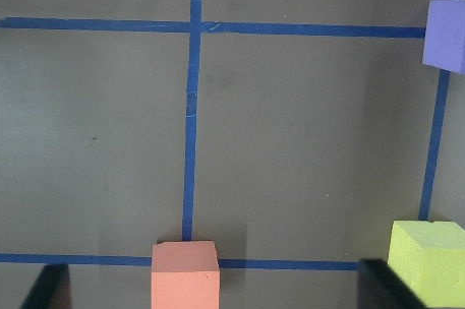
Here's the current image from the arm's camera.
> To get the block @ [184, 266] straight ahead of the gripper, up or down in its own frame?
down
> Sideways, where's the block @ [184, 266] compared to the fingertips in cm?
left 0.7 cm
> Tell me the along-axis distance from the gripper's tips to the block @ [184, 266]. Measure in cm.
25.1 cm
